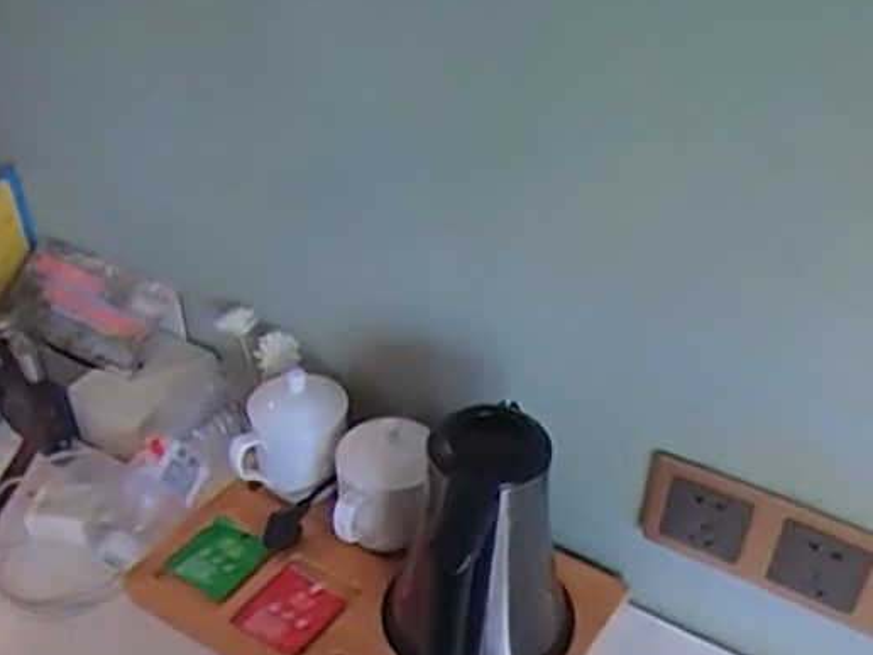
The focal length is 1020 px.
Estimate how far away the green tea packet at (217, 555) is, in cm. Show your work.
Edge pixels: (190, 586), (247, 531)
Actual span ~ 6.9 cm
Span in pixels = sqrt((247 - 190)**2 + (586 - 531)**2) = 79 px
Depth = focal length * actual span / span in pixels = 1020 * 6.9 / 79 = 89.1 cm
